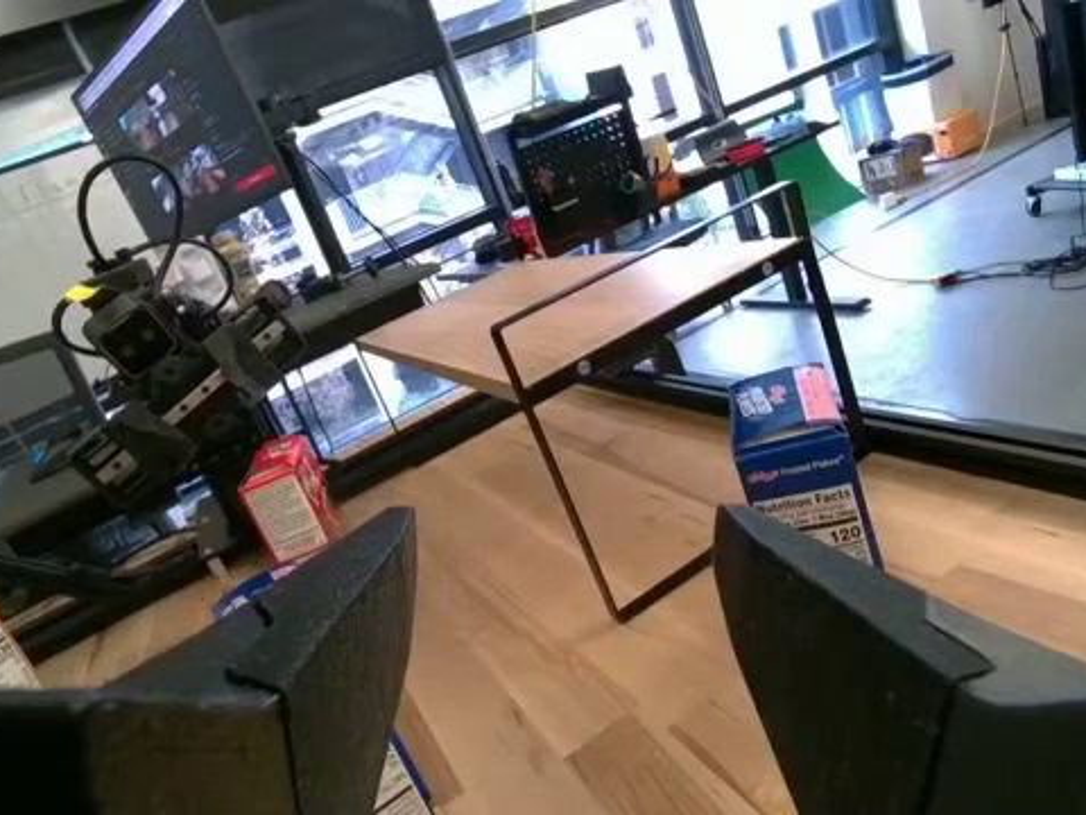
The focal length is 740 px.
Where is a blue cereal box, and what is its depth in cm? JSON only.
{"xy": [795, 460], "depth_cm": 27.1}
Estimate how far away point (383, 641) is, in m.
0.087
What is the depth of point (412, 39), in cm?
345.1
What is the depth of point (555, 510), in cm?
56.4
